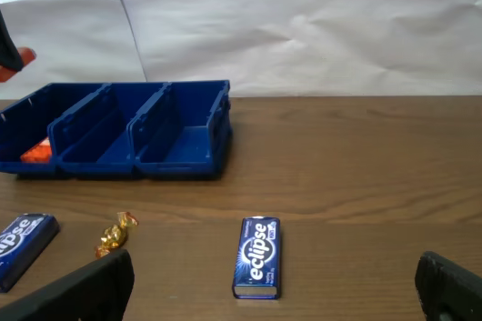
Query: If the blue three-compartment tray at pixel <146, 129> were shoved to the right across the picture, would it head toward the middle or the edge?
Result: The middle.
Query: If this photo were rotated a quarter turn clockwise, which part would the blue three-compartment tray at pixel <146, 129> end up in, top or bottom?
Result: Top.
